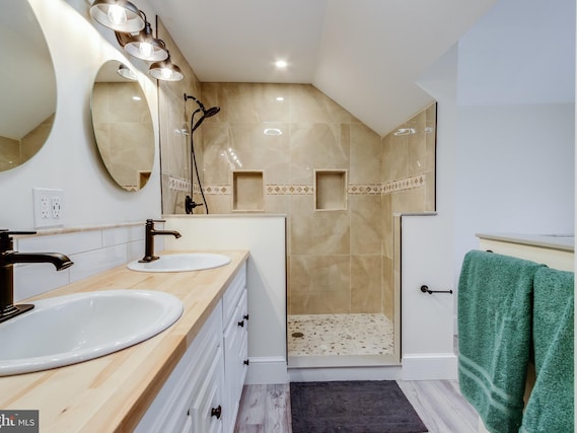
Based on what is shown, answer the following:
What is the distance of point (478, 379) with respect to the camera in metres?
0.90

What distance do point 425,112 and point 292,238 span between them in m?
1.57

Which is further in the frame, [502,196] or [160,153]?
[502,196]

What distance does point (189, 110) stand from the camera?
7.28ft

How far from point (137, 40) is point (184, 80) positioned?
90 centimetres

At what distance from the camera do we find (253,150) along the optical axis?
2.62 metres

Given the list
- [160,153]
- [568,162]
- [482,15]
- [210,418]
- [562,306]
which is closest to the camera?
[562,306]

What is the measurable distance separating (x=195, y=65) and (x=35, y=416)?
257 cm

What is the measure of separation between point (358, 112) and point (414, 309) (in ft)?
5.94

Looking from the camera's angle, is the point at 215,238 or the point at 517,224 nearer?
the point at 215,238

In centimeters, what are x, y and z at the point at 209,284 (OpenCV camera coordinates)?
(-28, 24, 93)

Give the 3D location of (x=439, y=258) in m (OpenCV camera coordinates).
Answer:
(1.01, 0.28, 1.75)

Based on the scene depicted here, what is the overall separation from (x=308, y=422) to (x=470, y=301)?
1080 mm

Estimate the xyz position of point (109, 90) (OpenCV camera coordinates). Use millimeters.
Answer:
(-801, -562, 1193)

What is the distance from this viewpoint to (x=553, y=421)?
583 mm

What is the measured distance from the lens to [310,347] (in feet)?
6.84

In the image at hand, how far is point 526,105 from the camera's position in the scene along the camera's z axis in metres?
2.28

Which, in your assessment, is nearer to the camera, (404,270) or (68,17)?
(68,17)

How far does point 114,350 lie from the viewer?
0.49 meters

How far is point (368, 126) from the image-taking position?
8.68 ft

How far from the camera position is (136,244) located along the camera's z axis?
138 cm

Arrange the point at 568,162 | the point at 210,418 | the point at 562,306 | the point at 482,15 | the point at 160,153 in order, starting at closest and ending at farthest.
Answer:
the point at 562,306
the point at 210,418
the point at 482,15
the point at 160,153
the point at 568,162

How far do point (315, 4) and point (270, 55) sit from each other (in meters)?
0.62
